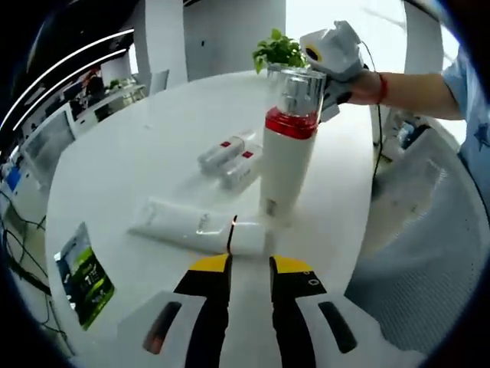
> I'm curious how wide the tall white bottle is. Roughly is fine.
4 centimeters
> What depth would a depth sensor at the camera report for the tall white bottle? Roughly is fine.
11 centimeters
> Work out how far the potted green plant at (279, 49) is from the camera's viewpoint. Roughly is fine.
74 centimeters
